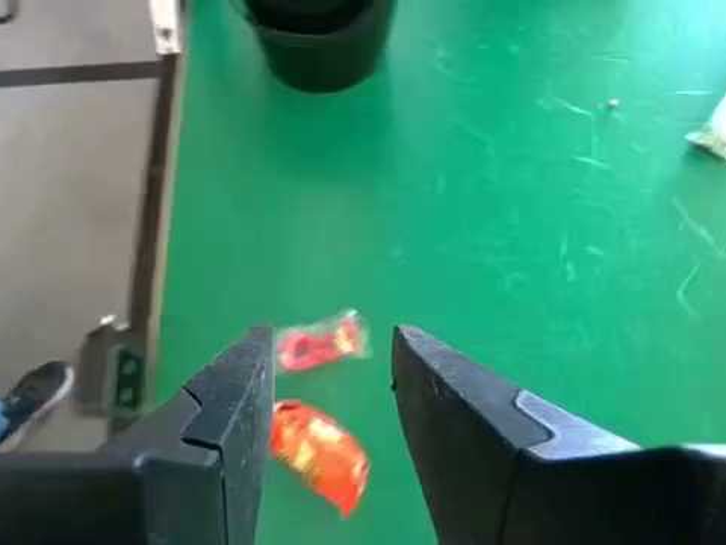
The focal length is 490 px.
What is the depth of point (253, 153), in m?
0.415
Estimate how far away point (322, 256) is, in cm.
37.5
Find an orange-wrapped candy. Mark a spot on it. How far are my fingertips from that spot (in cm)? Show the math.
Where the fingertips would meet: at (344, 355), depth ~ 10.9 cm
Orange-wrapped candy: at (312, 444), depth ~ 31.3 cm
Ahead = object depth - fingertip depth = 31.3 - 10.9 = 20.4 cm
Right of the fingertips ~ -0.1 cm
Down from the fingertips ~ 9.2 cm
Straight-line distance = sqrt(ahead**2 + right**2 + down**2) = sqrt(20.4**2 + (-0.1)**2 + 9.2**2) = 22.4 cm
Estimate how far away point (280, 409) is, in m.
0.325
